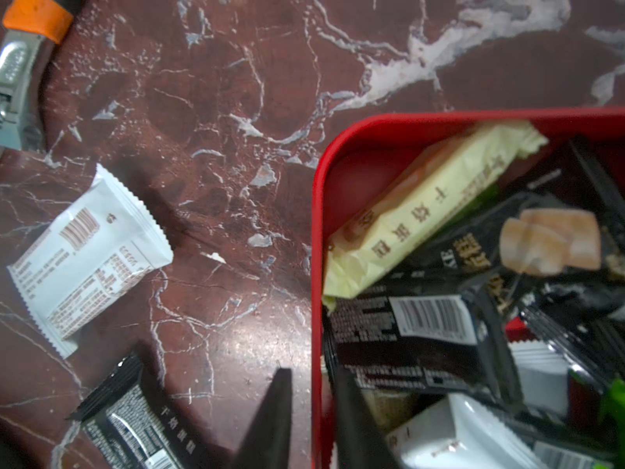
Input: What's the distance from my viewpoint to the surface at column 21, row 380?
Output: 16.5 cm.
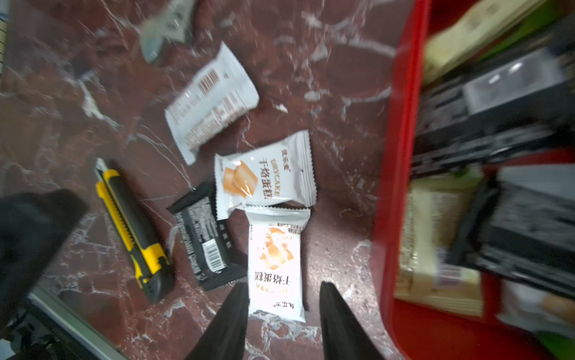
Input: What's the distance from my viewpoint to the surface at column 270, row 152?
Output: 16.1 cm.
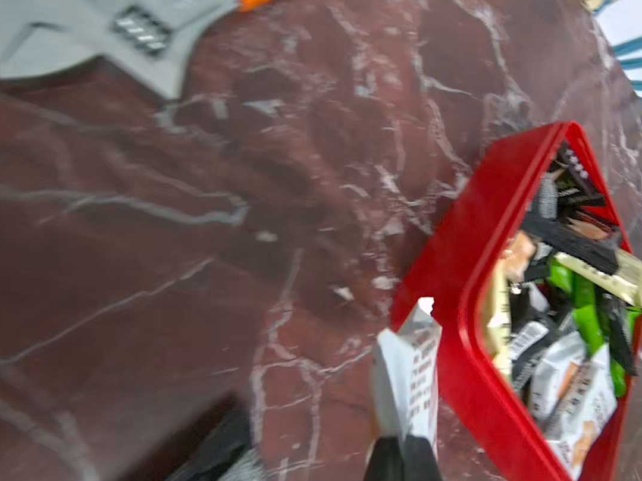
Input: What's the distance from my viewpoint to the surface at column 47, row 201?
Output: 15.4 cm.
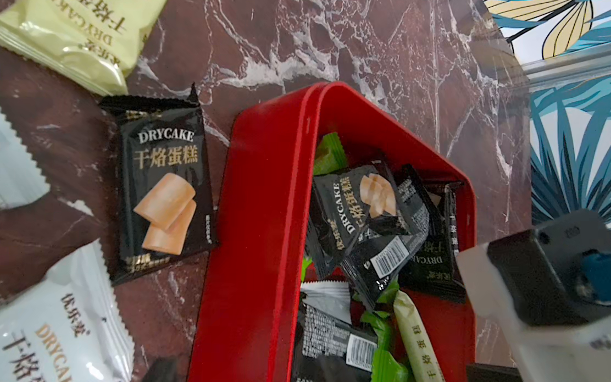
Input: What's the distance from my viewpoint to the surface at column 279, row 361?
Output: 14.4 cm.
